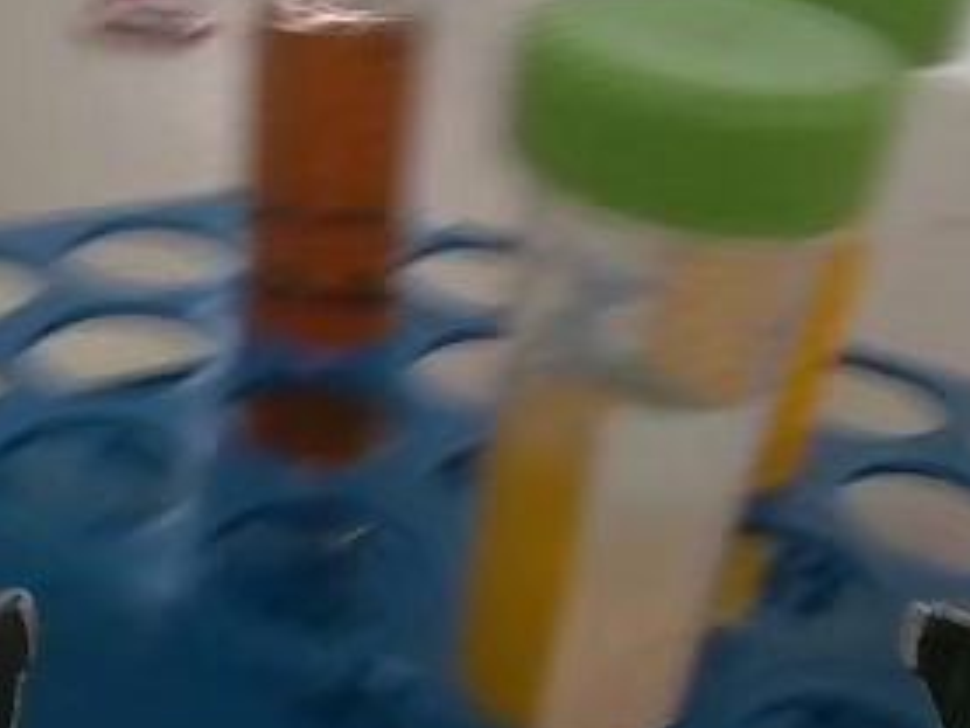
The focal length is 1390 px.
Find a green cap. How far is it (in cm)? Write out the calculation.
Location: (709, 110)
Opposite edges: (514, 68), (885, 145)
Size in pixels = sqrt((885 - 514)**2 + (145 - 68)**2) = 379 px
Actual size ~ 3.2 cm
Distance from the camera = focal length * actual size / size in pixels = 1390 * 3.2 / 379 = 11.7 cm
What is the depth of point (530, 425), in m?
0.14
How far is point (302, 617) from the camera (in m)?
0.17
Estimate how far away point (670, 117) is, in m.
0.11
